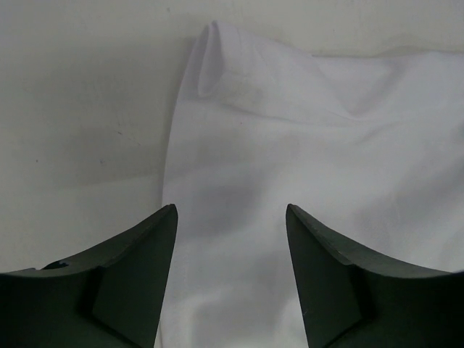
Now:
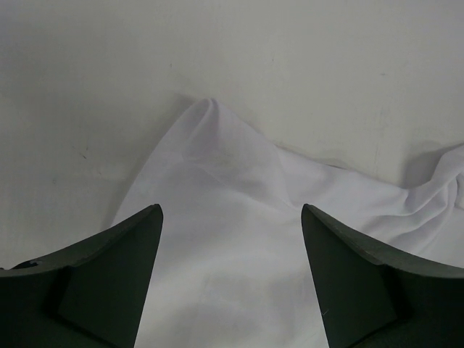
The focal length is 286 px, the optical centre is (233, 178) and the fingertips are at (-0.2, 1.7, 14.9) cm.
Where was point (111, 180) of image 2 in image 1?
[150, 145]
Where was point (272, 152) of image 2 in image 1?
[310, 63]
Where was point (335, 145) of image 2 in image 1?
[394, 28]
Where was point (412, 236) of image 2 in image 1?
out of view
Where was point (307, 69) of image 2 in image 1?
out of view
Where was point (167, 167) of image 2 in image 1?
[197, 117]
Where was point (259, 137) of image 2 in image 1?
[289, 51]
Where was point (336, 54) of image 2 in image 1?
out of view
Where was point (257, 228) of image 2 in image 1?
[317, 156]
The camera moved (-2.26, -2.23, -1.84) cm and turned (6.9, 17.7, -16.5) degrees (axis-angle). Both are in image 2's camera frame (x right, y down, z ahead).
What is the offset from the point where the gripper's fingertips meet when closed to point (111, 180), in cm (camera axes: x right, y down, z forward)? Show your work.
Match in image 1: (150, 145)
Lens distortion: small
With the camera's turn undone = (150, 145) rotated by (-6.9, -17.7, 16.5) degrees = (54, 138)
Parallax in x = 54 − 111 = -57 px
Pixels from centre = 54 − 233 = -179 px
Depth = (focal length × move right − pixels from centre × move ahead) ÷ parallax = (286 × (-2.26) − (-179) × (-1.84)) ÷ (-57) = (-646.36 − 329.36) ÷ (-57) = -975.72 ÷ (-57) = 17.1 cm
Right of the camera = (x − centre x) × depth ÷ focal length = (111 − 233) × 17.1 ÷ 286 = -7.3 cm
Down from the camera = (y − centre y) × depth ÷ focal length = (180 − 178) × 17.1 ÷ 286 = 0.1 cm
From the fingertips = (right, down, depth) − fingertips = (-7.3, 0.1, 17.1) − (-0.2, 1.7, 14.9) = (-7.1, -1.6, 2.2) cm
Between the fingers? no
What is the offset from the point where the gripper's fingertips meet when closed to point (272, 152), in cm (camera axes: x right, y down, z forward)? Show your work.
Match in image 1: (310, 63)
Lens distortion: small
With the camera's turn undone = (310, 63) rotated by (-6.9, -17.7, 16.5) degrees = (242, 117)
Parallax in y = 117 − 152 = -35 px
Pixels from centre = 117 − 178 = -61 px
Depth = (focal length × move down − pixels from centre × move ahead) ÷ parallax = (286 × (-2.23) − (-61) × (-1.84)) ÷ (-35) = (-637.78 − 112.24) ÷ (-35) = -750.02 ÷ (-35) = 21.4 cm
Right of the camera = (x − centre x) × depth ÷ focal length = (272 − 233) × 21.4 ÷ 286 = 2.9 cm
Down from the camera = (y − centre y) × depth ÷ focal length = (152 − 178) × 21.4 ÷ 286 = -1.9 cm
From the fingertips = (right, down, depth) − fingertips = (2.9, -1.9, 21.4) − (-0.2, 1.7, 14.9) = (3.1, -3.6, 6.5) cm
Between the fingers? no
